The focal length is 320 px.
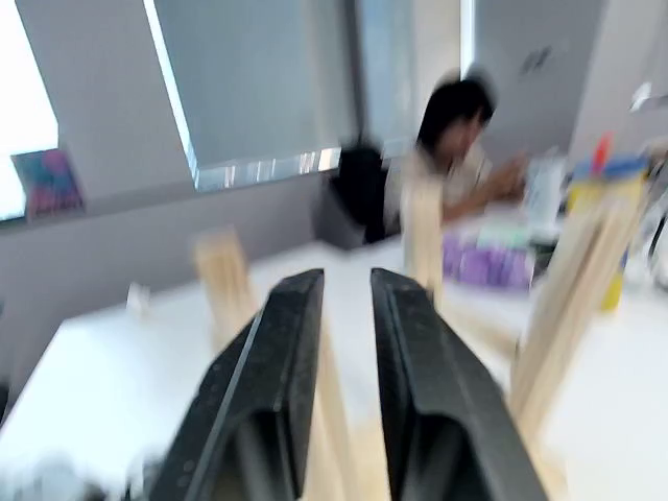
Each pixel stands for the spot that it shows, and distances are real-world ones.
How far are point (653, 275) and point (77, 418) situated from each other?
882mm

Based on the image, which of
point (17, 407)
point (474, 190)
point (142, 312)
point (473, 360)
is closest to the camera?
point (473, 360)

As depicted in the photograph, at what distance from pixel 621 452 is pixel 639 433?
33 mm

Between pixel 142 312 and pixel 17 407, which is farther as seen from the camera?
pixel 142 312

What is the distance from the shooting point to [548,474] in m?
0.266

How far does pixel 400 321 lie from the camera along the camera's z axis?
6.4 cm

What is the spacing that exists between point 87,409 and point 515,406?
53.8cm

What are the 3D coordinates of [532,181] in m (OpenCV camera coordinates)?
(0.528, -0.233, 0.863)

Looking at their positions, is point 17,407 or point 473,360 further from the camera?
point 17,407

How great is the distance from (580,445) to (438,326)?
33.7 centimetres

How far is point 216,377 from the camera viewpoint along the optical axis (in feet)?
0.197

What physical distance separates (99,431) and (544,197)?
41.11 inches

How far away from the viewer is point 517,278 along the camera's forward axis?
1.883 feet

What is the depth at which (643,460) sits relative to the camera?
0.264 metres

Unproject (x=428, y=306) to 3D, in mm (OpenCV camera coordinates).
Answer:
(20, 9, 69)

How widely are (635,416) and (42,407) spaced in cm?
74.2

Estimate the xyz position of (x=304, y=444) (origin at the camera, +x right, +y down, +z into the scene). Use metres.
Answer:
(-0.007, 0.037, 0.066)

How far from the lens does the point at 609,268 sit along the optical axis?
0.393 feet

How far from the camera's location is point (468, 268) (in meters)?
0.618

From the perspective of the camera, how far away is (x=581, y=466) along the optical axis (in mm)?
271

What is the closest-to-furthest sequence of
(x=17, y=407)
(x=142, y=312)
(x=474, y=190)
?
(x=17, y=407), (x=142, y=312), (x=474, y=190)

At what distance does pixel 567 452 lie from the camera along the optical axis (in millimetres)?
285
